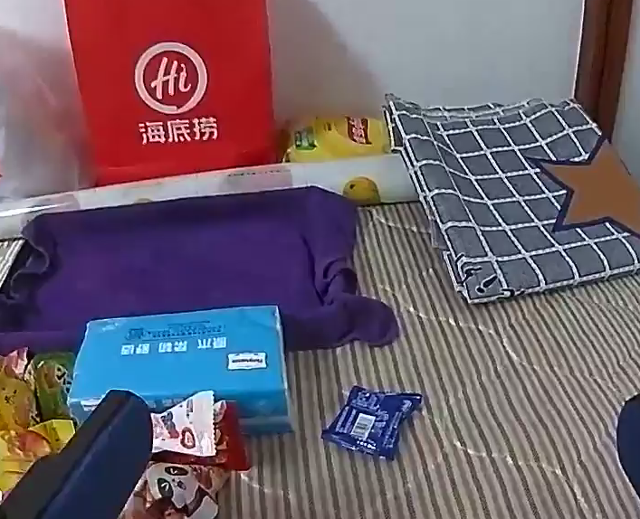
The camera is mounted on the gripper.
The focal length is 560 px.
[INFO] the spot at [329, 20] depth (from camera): 675 mm
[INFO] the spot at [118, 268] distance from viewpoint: 557 mm
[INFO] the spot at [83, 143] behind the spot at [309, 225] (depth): 99 mm
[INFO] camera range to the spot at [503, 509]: 325 mm
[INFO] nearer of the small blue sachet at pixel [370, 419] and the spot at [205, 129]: the small blue sachet at pixel [370, 419]
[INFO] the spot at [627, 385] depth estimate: 397 mm
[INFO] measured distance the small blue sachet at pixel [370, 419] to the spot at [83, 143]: 524 mm
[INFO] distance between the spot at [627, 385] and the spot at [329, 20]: 554 mm
